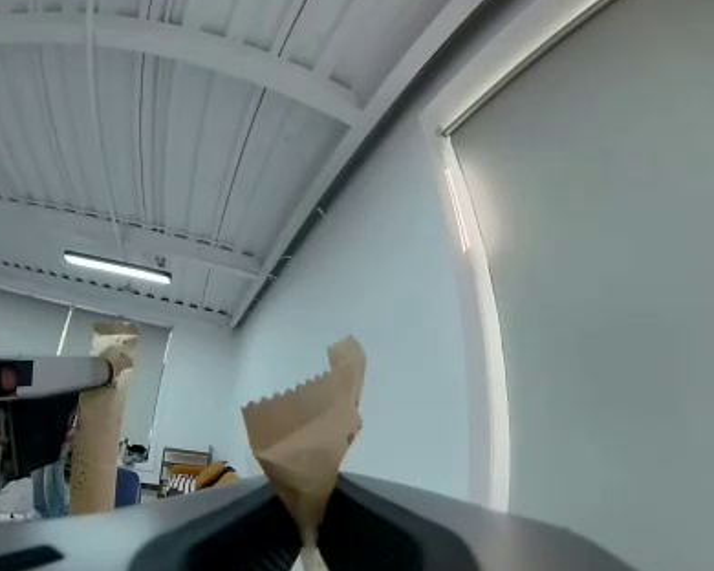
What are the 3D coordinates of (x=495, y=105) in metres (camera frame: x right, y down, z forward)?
(0.669, -0.862, 1.197)

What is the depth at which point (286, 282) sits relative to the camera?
2.62 m

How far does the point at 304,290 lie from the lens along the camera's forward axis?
6.960ft

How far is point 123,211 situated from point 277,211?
1.57m

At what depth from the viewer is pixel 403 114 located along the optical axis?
1.53 meters

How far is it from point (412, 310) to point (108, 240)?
9.995ft

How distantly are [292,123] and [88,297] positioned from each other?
4.16m

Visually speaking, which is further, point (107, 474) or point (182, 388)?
point (182, 388)

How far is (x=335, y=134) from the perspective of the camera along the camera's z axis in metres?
1.81

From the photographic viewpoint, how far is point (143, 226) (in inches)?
93.45

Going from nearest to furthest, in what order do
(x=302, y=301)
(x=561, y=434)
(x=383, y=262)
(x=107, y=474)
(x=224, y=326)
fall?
(x=107, y=474)
(x=561, y=434)
(x=383, y=262)
(x=302, y=301)
(x=224, y=326)

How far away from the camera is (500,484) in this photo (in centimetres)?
67.2

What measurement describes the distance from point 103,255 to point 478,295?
3.89m

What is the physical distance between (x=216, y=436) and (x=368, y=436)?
3.62 m

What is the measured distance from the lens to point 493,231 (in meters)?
1.07

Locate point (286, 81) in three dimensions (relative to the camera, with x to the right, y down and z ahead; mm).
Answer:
(-335, -1111, 1322)

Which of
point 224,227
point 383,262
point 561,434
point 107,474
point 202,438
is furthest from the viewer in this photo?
point 202,438

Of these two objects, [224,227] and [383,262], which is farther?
[224,227]

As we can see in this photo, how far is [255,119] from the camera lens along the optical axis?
5.474 ft

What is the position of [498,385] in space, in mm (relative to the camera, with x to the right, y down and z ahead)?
(467, 305, 827)

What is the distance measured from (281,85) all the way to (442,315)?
1414 millimetres

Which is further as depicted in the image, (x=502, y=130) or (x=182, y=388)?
(x=182, y=388)

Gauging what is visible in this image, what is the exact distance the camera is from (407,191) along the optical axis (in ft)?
4.34
